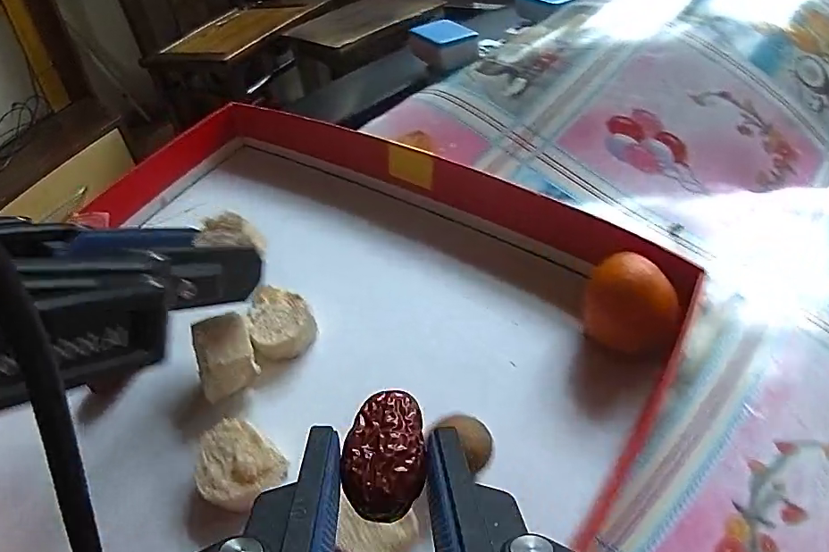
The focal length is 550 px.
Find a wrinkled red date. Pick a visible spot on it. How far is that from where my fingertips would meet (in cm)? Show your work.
Where the fingertips would meet: at (377, 459), depth ≈ 12.9 cm
Wrinkled red date: at (385, 464), depth ≈ 11.4 cm
Ahead = object depth − fingertip depth = 11.4 − 12.9 = -1.5 cm
Right of the fingertips ≈ 0.2 cm
Down from the fingertips ≈ -0.3 cm
Distance = √(ahead² + right² + down²) = √((-1.5)² + 0.2² + (-0.3)²) = 1.5 cm
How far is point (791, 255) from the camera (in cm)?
20.4
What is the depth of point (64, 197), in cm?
145.8
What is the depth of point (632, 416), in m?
0.170
